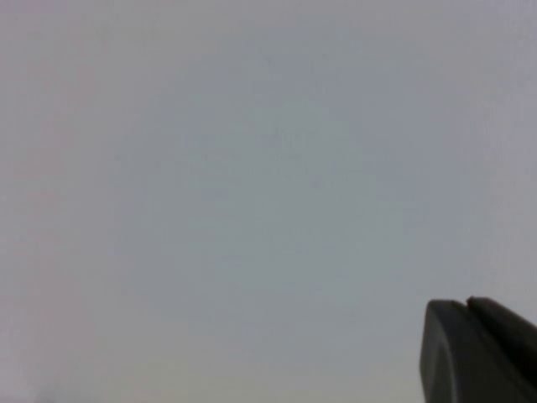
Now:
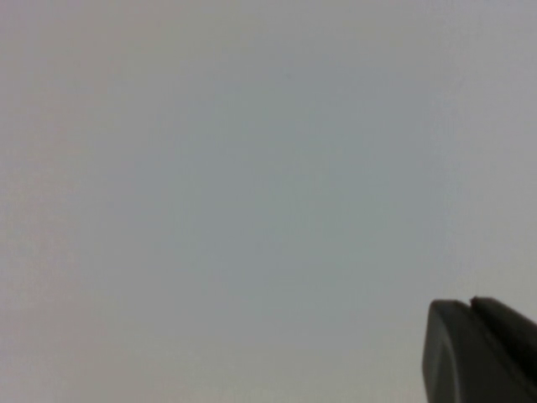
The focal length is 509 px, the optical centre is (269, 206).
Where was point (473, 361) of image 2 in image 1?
on the gripper
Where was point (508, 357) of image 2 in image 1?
on the gripper
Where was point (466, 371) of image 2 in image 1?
on the gripper
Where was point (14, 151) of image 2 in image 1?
[36, 59]
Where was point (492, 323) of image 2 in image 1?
on the gripper
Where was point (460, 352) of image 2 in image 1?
on the gripper
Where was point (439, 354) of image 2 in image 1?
on the gripper
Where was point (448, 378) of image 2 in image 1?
on the gripper
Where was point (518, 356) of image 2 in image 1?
on the gripper
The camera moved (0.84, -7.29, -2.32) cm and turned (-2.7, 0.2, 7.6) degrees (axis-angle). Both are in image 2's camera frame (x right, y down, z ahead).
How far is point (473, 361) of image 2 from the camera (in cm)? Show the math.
In image 1: it moves with the camera, so can't triangulate
Estimated depth ≈ 8.6 cm
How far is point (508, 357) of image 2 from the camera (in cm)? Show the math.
In image 1: it moves with the camera, so can't triangulate
Estimated depth ≈ 8.9 cm
